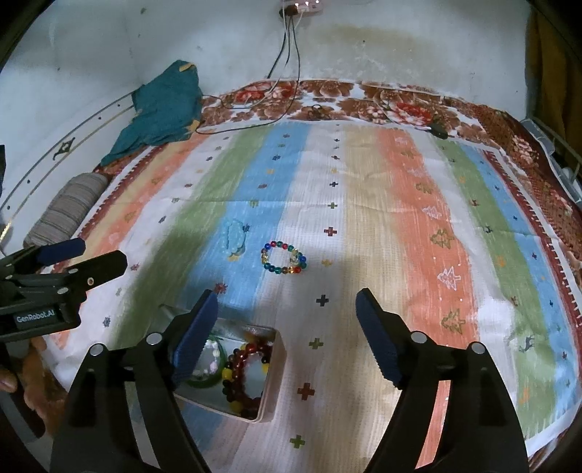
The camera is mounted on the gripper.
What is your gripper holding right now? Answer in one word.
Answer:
Nothing
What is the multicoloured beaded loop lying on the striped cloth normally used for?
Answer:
It is normally worn around the wrist as jewellery.
Can you tell how far the spot at (274, 382) is from the camera? Tell me briefly.
Answer:
The spot at (274, 382) is at a depth of 0.176 m.
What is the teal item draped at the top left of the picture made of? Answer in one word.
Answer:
Fabric
